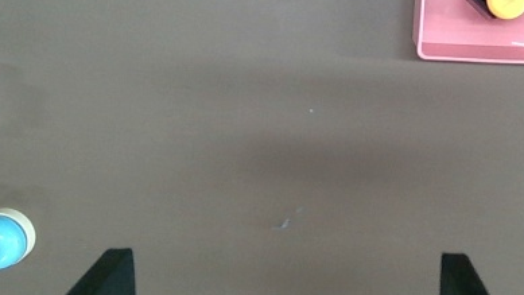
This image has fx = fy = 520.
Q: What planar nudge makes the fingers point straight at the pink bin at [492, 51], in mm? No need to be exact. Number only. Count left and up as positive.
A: [-186, 41]
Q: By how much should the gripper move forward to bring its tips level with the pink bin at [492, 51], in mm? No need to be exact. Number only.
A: 382
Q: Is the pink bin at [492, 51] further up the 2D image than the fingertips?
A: yes
